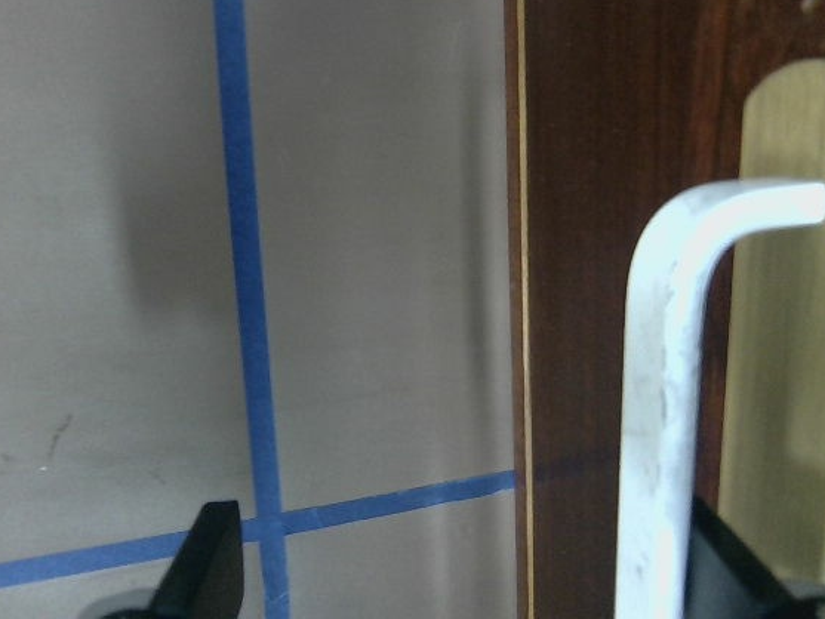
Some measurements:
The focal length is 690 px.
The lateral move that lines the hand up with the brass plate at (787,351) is 6.8 cm right.
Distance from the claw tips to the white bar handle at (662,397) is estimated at 6.0 cm.
